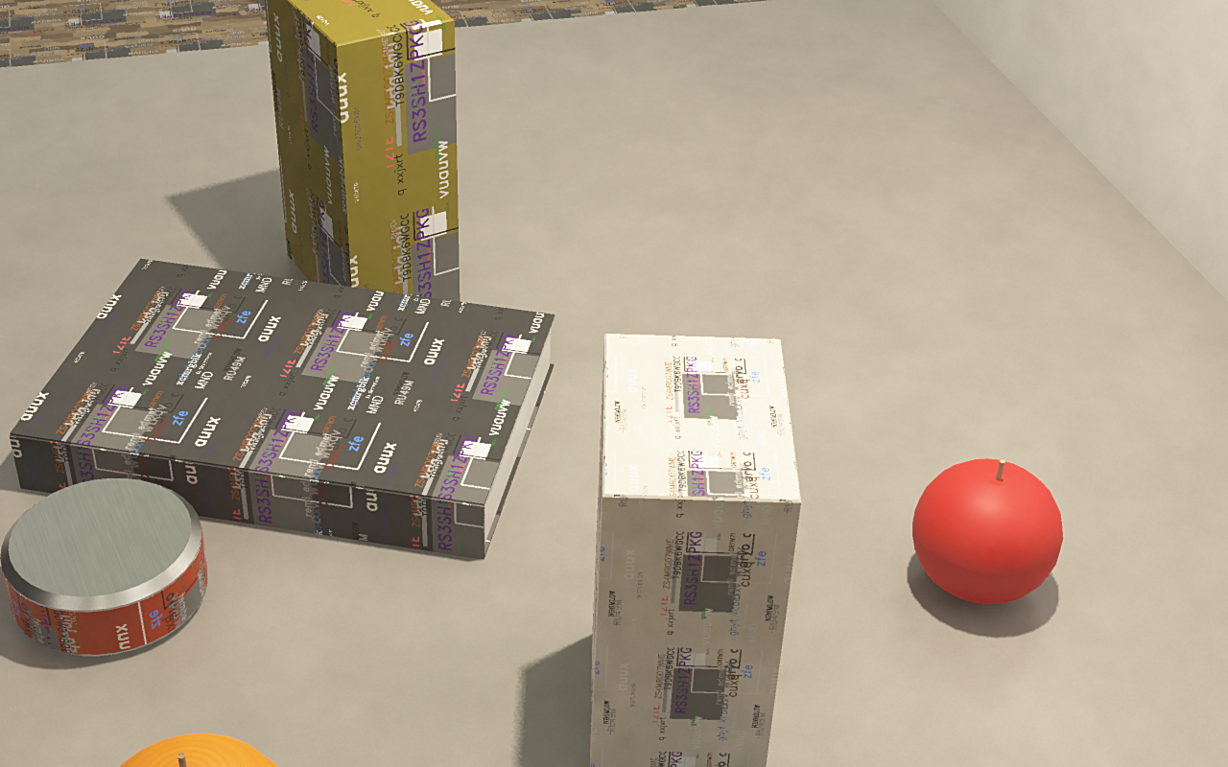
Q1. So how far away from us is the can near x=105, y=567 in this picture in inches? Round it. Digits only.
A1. 29

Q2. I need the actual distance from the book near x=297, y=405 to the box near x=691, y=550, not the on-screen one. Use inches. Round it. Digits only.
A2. 12

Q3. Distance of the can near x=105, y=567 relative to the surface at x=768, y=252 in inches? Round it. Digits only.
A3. 18

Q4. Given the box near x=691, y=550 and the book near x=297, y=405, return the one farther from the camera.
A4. book

